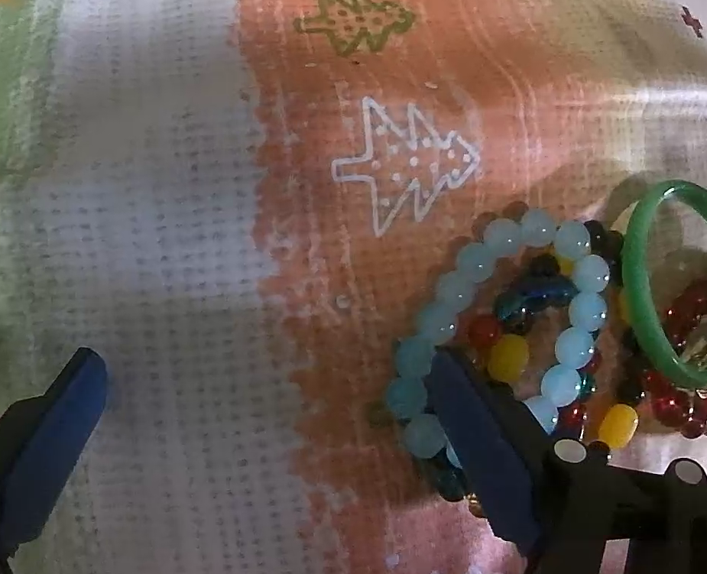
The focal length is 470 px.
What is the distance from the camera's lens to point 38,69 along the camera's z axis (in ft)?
0.373

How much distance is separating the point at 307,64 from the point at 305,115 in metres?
0.027

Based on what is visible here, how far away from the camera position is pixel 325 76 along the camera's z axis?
0.408 feet

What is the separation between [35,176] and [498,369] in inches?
5.38

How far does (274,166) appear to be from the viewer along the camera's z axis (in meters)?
0.117

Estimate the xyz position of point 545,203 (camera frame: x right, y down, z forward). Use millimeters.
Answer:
(61, -24, 137)

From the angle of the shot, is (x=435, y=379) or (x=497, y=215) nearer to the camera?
(x=435, y=379)

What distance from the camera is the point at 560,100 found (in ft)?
0.437

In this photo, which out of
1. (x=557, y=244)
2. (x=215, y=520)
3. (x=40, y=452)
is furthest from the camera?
(x=557, y=244)

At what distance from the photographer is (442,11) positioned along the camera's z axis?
0.144 meters

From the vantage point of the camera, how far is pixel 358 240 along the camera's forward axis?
12.4 cm

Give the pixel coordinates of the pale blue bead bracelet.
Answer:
[438, 322]

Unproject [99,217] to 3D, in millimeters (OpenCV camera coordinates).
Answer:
(-64, -17, 106)

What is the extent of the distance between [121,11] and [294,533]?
0.556ft

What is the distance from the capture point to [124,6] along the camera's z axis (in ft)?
0.409

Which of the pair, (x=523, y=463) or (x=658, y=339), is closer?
(x=523, y=463)

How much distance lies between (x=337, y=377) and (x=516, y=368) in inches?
1.99

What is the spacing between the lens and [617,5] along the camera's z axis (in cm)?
15.8
